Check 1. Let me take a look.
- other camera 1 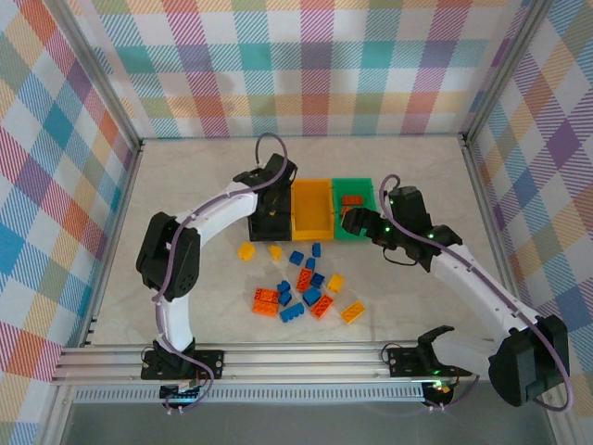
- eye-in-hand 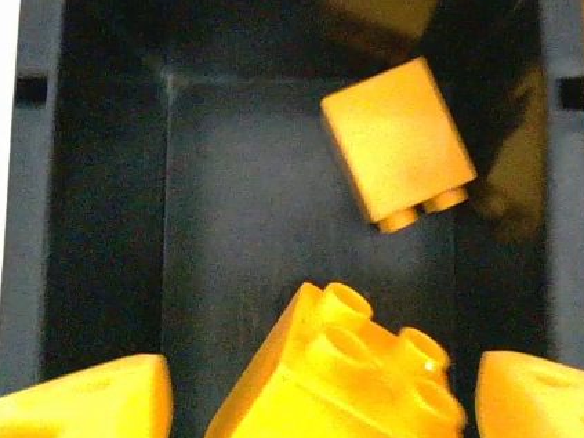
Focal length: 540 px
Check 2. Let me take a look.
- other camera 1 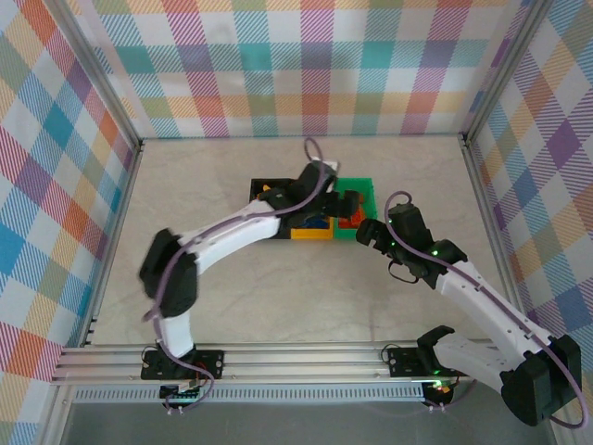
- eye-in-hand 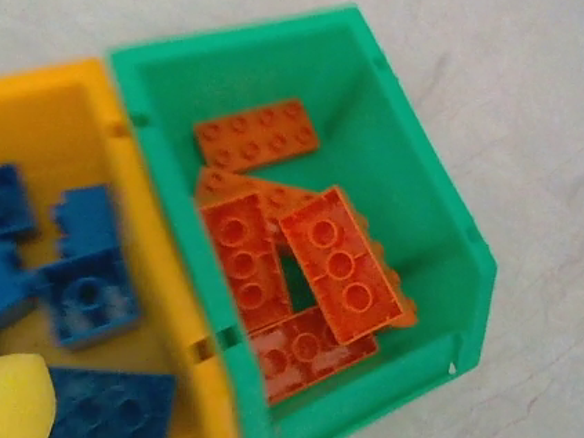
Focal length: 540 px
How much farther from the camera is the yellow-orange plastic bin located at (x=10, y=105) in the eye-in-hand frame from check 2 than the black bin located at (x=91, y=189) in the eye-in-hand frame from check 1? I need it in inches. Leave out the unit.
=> 2.9
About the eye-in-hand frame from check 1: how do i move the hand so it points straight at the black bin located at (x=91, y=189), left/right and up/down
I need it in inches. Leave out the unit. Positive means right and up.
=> [-2.2, 0.5]
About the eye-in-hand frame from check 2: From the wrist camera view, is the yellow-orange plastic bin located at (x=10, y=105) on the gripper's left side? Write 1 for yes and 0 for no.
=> 1
